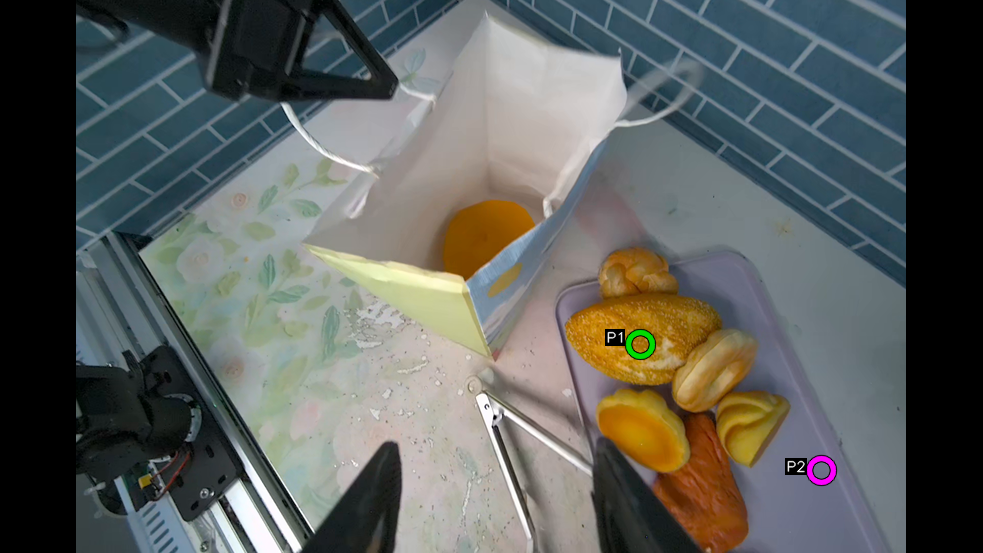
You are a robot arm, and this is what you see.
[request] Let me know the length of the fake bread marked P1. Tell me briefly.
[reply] About 14.5 centimeters.
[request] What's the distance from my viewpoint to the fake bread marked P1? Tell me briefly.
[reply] Depth: 36.2 centimeters.
